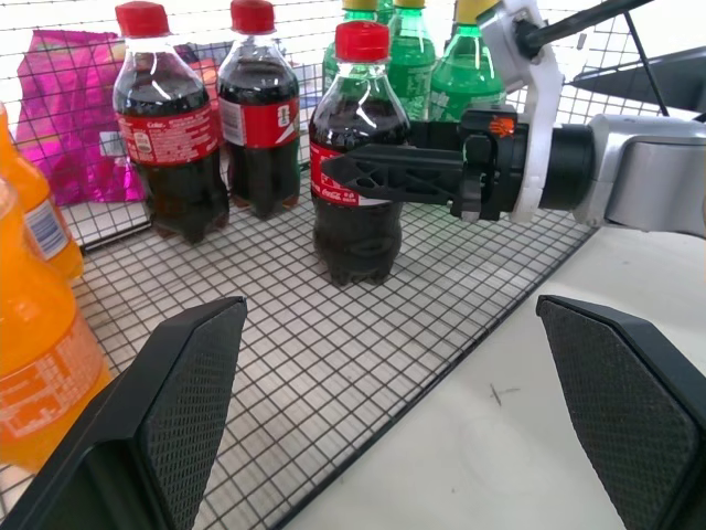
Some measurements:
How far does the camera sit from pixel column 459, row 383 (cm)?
Its depth is about 23.6 centimeters.
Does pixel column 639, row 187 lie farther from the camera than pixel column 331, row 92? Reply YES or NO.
NO
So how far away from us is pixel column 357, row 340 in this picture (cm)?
25.9 centimeters.
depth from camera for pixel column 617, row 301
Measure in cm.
Around 29.1 centimeters.
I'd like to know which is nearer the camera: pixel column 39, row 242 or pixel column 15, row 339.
Pixel column 15, row 339.
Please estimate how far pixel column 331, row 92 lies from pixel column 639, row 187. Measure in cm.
My estimate is 16.5 centimeters.
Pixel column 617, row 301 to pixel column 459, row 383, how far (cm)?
About 13.8 centimeters apart.
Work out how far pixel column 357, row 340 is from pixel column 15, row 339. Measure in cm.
Just about 16.3 centimeters.
